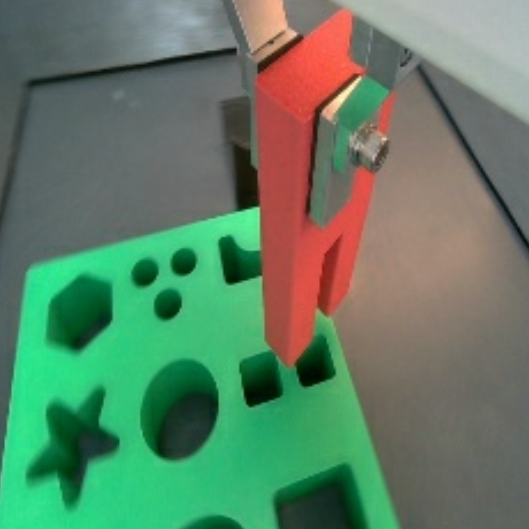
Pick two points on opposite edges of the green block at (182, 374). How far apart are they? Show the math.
Actual span ≈ 23.5 cm
Edge pixels: (14, 374), (348, 374)
Apparent span = 348 - 14 = 334 px
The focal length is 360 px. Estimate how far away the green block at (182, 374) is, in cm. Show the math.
Distance from the camera = focal length × actual span / apparent span = 360 × 23.5 / 334 = 25.3 cm
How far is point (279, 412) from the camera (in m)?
0.244
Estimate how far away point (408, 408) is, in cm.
29.5
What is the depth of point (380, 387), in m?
0.302
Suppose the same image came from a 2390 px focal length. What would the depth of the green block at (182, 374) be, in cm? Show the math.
Distance from the camera = focal length × actual span / apparent span = 2390 × 23.5 / 334 = 168.2 cm
